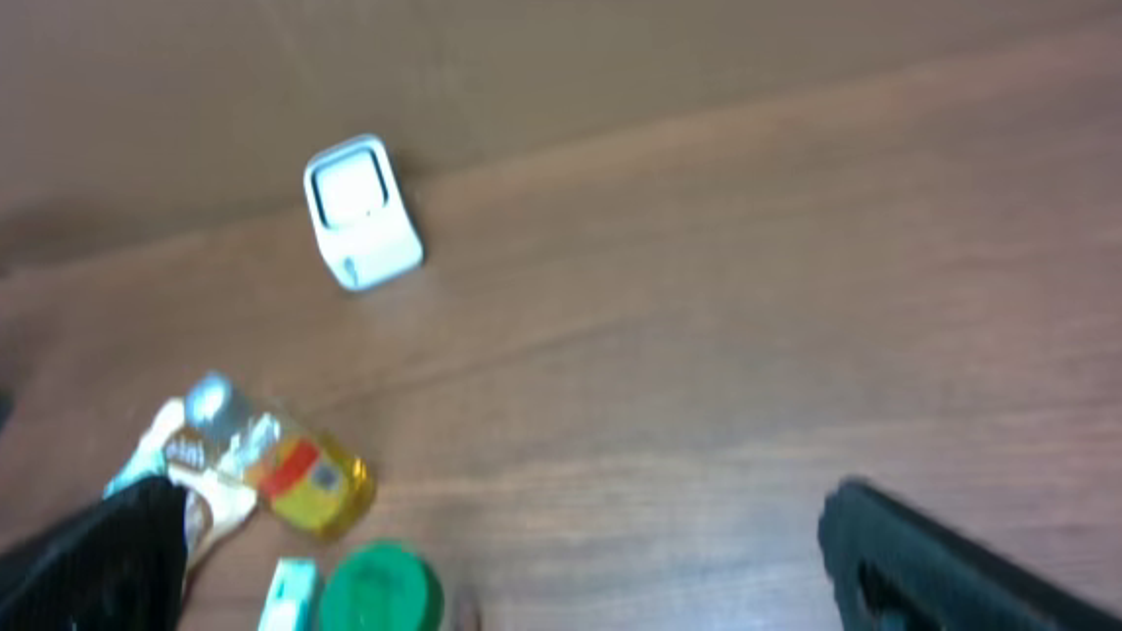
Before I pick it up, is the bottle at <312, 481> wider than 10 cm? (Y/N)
N
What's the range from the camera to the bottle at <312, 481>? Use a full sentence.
In this image, the depth of the bottle at <312, 481> is roughly 42.1 cm.
